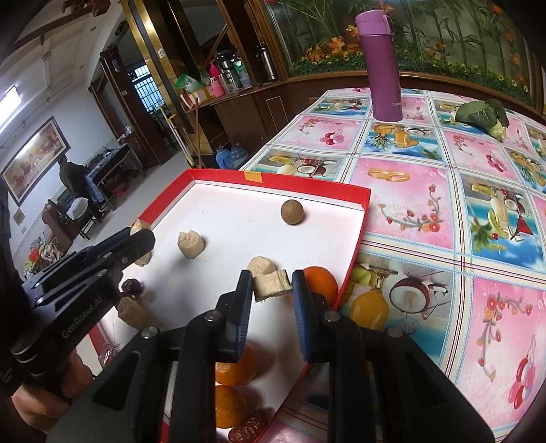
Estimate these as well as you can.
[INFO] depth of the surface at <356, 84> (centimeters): 95
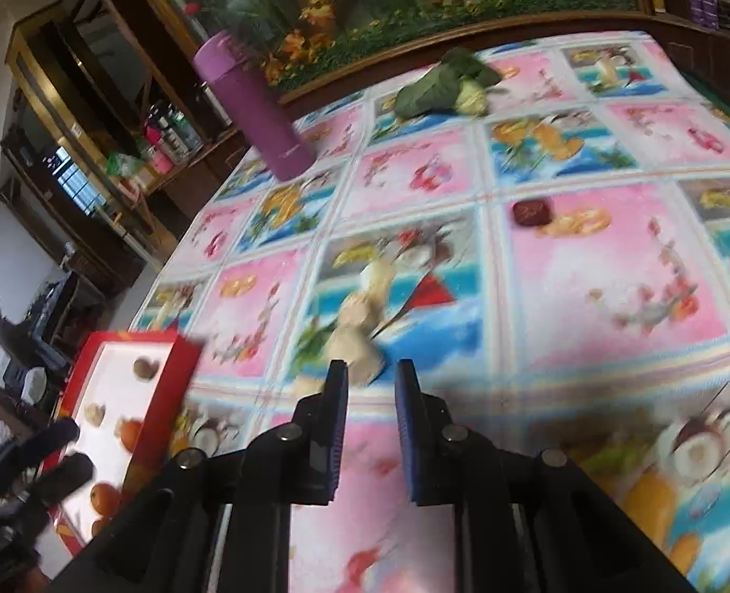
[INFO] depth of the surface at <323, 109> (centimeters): 50
